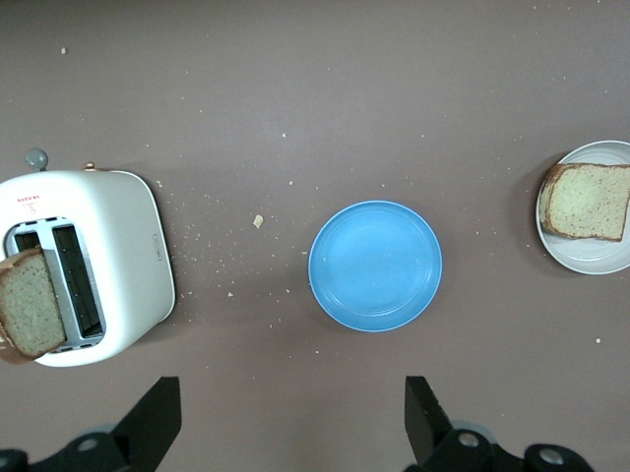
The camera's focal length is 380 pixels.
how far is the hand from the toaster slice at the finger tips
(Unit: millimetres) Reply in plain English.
Something like 360 millimeters.

